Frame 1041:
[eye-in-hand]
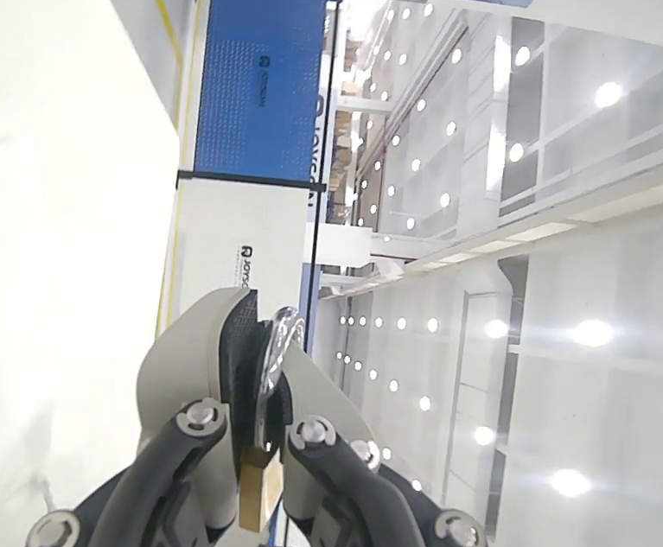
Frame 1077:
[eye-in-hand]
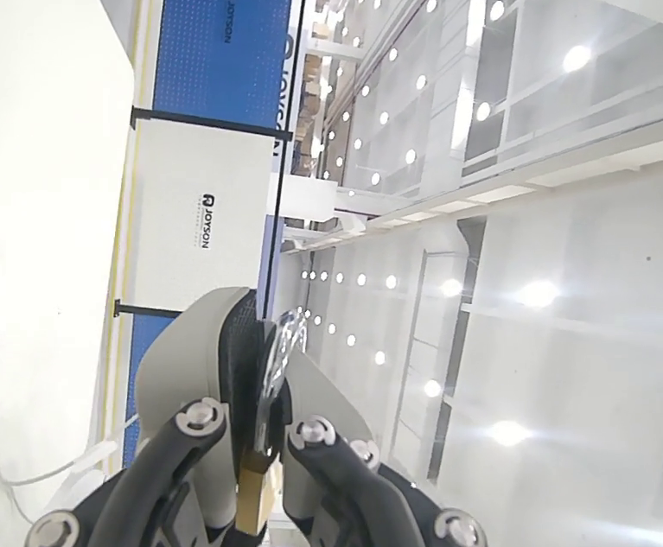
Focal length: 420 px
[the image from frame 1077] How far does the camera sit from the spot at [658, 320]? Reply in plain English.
Depth: 16.2 feet.
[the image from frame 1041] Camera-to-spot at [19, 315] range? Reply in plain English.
Maybe 0.8 feet.
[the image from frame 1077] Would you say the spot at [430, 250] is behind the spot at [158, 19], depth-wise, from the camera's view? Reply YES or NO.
YES
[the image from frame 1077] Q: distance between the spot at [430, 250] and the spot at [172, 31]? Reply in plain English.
Estimated: 21.8 feet.
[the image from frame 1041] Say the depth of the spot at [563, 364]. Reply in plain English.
About 21.1 feet from the camera.
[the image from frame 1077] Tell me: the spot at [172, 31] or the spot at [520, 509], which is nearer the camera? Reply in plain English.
Closer: the spot at [172, 31]
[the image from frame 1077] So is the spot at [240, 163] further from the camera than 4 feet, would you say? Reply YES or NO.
YES
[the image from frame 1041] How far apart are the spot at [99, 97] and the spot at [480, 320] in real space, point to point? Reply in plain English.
roughly 27.5 feet
